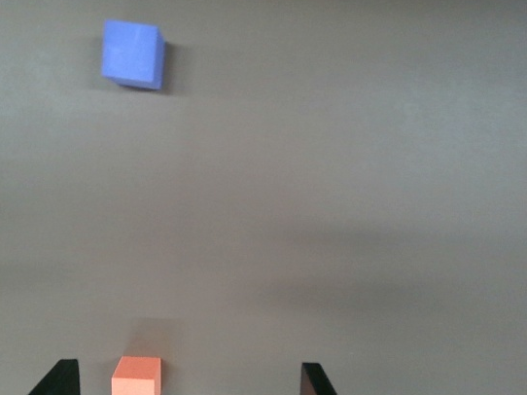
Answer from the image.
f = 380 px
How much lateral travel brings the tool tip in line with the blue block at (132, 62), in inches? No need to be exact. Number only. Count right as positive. -3
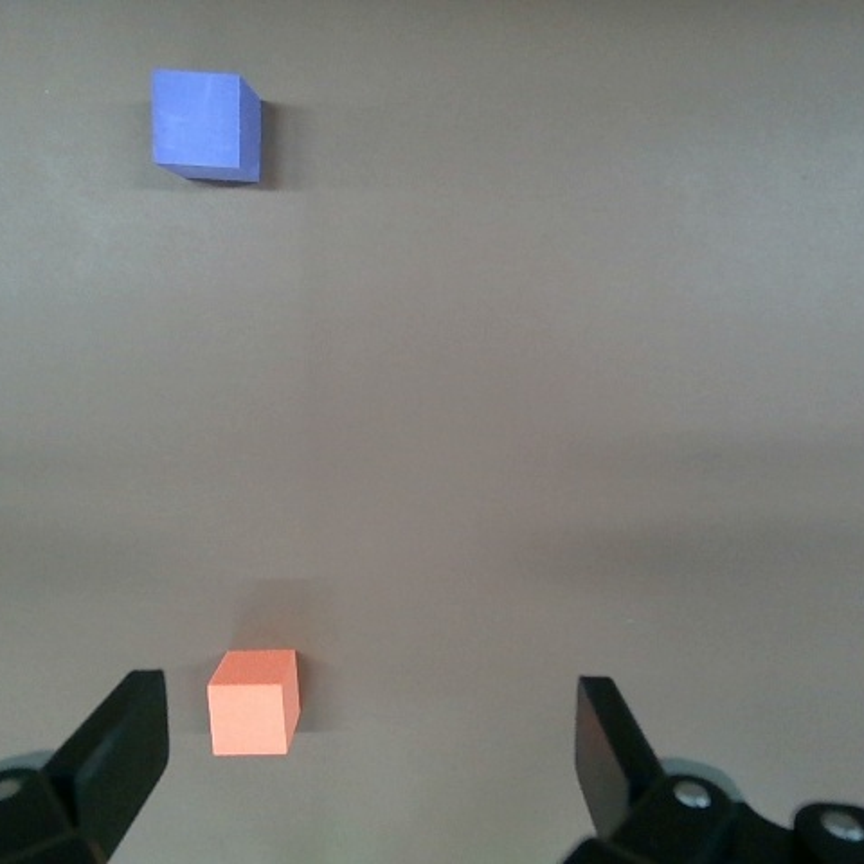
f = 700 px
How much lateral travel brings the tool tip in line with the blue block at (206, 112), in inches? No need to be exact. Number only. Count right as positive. -5
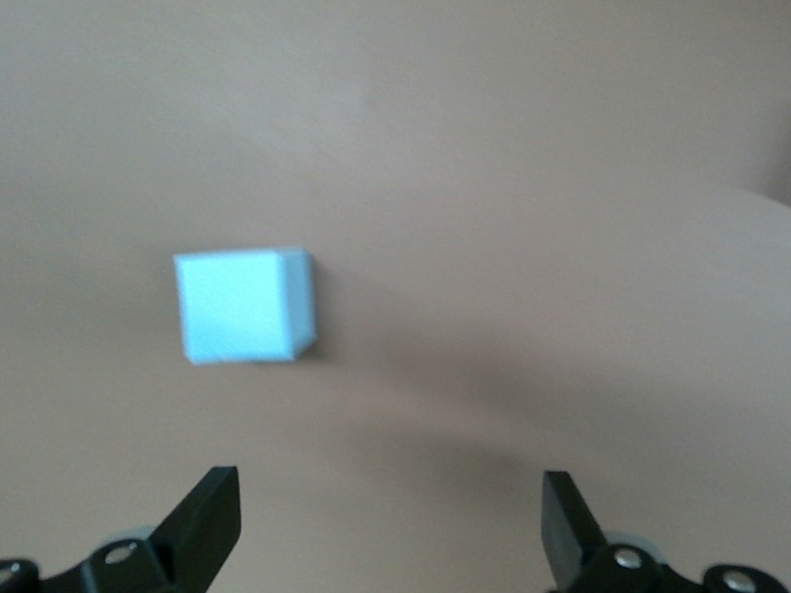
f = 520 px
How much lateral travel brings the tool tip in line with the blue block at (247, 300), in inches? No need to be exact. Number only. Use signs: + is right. -4
